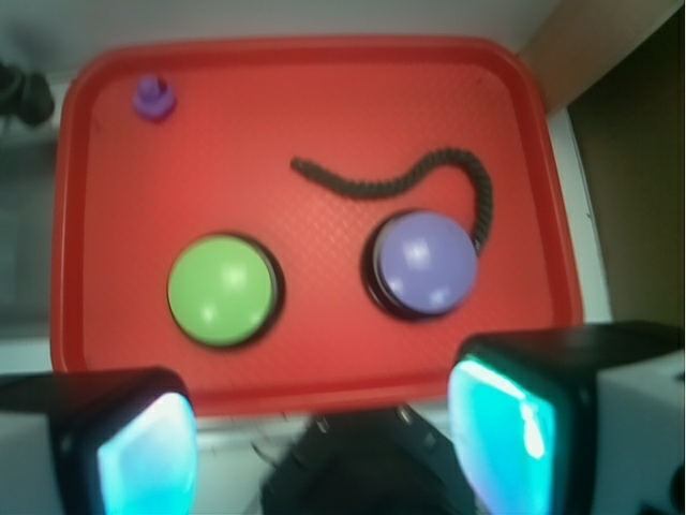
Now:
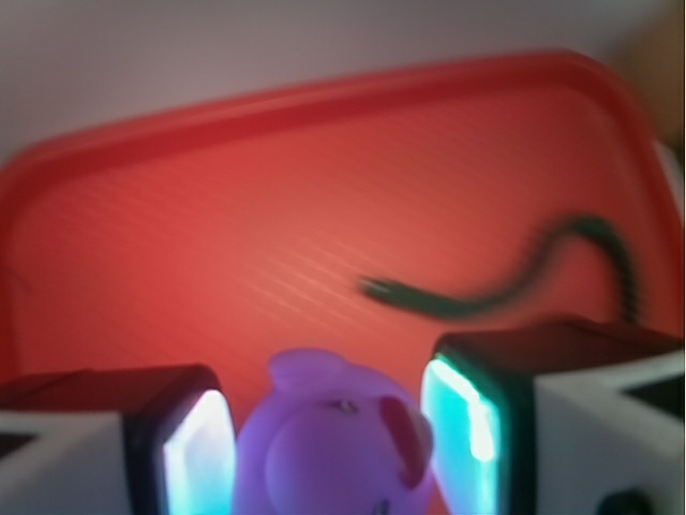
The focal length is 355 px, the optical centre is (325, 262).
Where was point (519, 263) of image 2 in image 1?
[405, 173]
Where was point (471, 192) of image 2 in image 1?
[385, 124]
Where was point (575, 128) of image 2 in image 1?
[480, 97]
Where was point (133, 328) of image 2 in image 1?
[159, 160]
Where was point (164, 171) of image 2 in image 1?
[196, 77]
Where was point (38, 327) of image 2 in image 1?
[105, 150]
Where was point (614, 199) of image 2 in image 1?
[497, 150]
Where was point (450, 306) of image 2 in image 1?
[349, 187]
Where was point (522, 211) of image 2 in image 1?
[418, 143]
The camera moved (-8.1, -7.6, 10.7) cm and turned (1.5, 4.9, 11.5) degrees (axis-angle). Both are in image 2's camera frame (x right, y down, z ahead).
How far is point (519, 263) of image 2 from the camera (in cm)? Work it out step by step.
Same point in image 1: (405, 173)
Lens distortion: small
Corrected for the turn = (405, 173) rotated by (-1.5, -4.9, -11.5) degrees = (355, 173)
Shift in x = 355 − 519 = -164 px
Pixels from centre = 355 − 325 = 30 px
Depth = (focal length × move right − pixels from centre × move ahead) / shift = (355 × (-8.1) − 30 × 10.7) / (-164) = (-2875.5 − 321) / (-164) = -3196.5 / (-164) = 19.5 cm
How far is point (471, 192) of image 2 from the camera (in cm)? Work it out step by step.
Same point in image 1: (385, 124)
Lens distortion: small
Corrected for the turn = (385, 124) rotated by (-1.5, -4.9, -11.5) degrees = (327, 130)
Shift in x = 327 − 471 = -144 px
Pixels from centre = 327 − 325 = 2 px
Depth = (focal length × move right − pixels from centre × move ahead) / shift = (355 × (-8.1) − 2 × 10.7) / (-144) = (-2875.5 − 21.4) / (-144) = -2896.9 / (-144) = 20.1 cm
